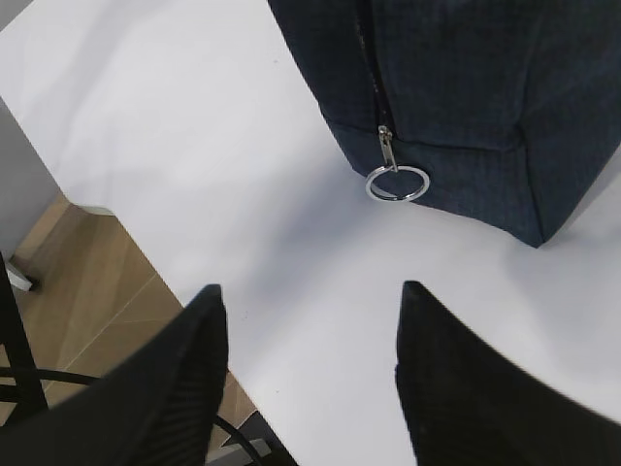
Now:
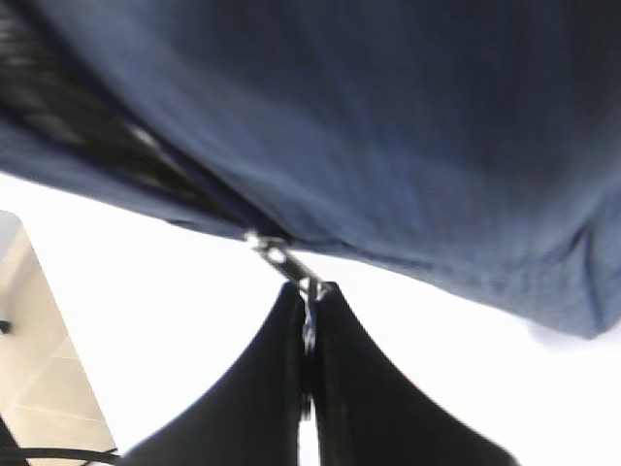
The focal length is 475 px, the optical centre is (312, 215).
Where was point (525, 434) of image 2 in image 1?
[518, 288]
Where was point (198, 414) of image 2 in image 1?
on the gripper
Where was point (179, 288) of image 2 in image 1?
[267, 242]
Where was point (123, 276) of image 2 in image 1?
[217, 240]
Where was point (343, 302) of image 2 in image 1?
on the gripper
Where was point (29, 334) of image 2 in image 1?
out of view
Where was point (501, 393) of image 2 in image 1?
[501, 269]
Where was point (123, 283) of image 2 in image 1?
[217, 245]
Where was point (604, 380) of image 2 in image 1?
[560, 252]
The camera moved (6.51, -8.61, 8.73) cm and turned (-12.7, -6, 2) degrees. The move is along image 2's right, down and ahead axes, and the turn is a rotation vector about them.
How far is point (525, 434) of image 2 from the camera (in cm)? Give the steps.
Same point in image 1: (518, 288)
Lens distortion: small
With the camera's turn undone = (518, 288) rotated by (12.7, 6, -2) degrees = (579, 175)
Shift in y = 175 - 434 = -259 px
Pixels from centre = 175 - 215 = -40 px
Depth = (focal length * move down - pixels from centre * move ahead) / shift = (475 * (-8.61) - (-40) * 8.73) / (-259) = (-4089.75 - (-349.2)) / (-259) = -3740.55 / (-259) = 14.4 cm
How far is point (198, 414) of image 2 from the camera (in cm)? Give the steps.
Same point in image 1: it moves with the camera, so can't triangulate
Depth ~ 6.7 cm
